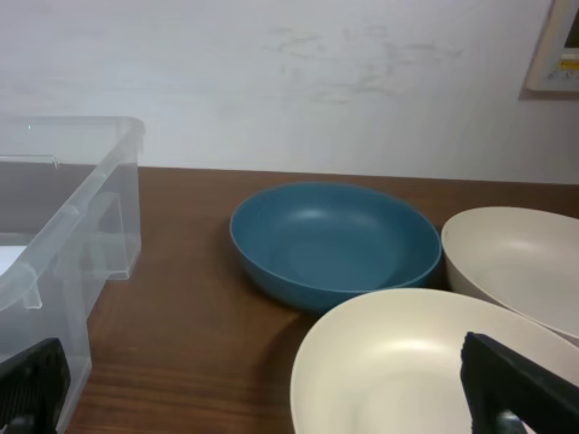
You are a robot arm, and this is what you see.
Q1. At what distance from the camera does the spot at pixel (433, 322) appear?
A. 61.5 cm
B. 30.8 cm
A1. B

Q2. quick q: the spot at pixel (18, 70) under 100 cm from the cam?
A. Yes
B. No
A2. A

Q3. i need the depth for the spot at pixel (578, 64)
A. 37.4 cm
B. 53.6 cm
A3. B

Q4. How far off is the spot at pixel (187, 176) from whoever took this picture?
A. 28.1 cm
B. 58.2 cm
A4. B

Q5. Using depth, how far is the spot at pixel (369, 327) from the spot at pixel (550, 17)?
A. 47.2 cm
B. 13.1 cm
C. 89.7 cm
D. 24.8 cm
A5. A

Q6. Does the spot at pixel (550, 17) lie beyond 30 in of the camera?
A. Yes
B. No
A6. B

